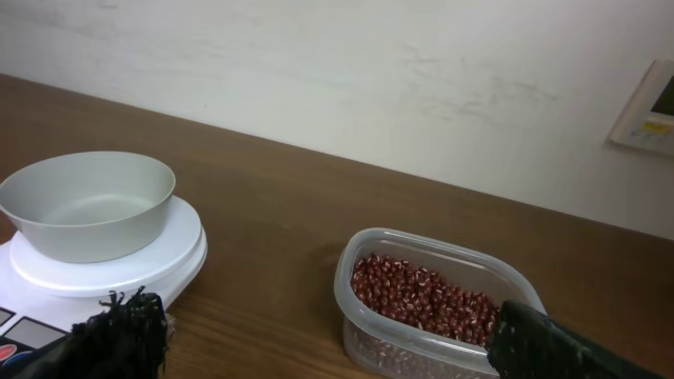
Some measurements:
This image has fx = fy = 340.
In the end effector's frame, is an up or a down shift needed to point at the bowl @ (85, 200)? It's down in the gripper's frame.
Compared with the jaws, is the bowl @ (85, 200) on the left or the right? Going by the photo, left.
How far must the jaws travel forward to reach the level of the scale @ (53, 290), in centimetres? Approx. 11.9 centimetres.
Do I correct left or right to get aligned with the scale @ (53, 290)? Left for the scale @ (53, 290).
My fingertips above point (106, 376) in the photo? Yes.
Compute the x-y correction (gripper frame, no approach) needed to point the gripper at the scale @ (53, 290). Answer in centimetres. Shift 20.4 centimetres left and 9.7 centimetres down.
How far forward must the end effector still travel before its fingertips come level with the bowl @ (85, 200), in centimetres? Around 21.2 centimetres forward.
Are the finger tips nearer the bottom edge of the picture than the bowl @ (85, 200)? Yes.
